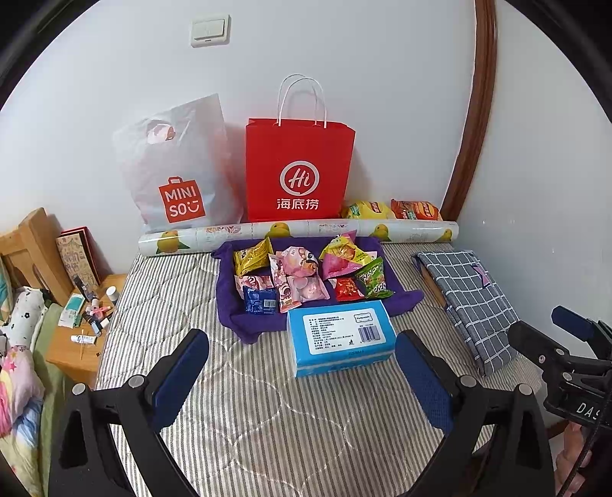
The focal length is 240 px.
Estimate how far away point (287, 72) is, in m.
0.402
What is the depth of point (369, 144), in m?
0.567
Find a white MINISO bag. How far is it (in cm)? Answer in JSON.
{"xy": [176, 172], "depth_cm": 38.6}
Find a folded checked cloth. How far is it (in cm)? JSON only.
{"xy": [470, 301], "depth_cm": 42.3}
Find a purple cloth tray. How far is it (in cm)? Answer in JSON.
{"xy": [229, 301], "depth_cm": 36.8}
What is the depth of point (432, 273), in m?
0.473
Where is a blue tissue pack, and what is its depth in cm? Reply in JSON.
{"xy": [340, 336], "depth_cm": 31.7}
